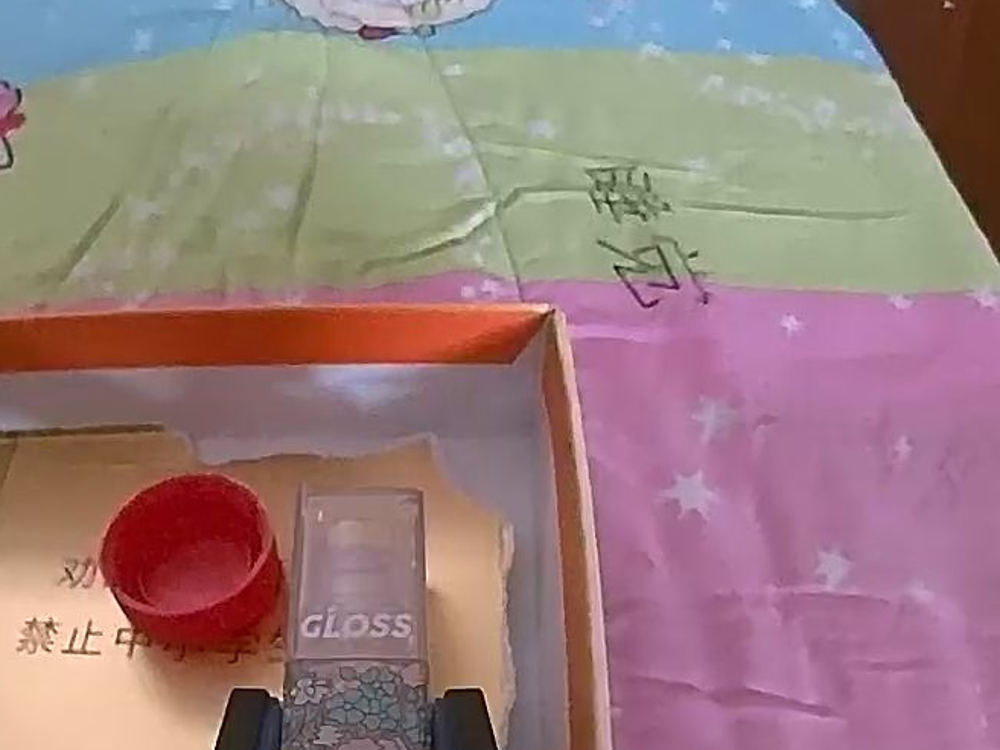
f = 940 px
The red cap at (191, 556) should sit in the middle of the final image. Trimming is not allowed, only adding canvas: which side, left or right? left
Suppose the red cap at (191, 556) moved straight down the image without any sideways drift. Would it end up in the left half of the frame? yes
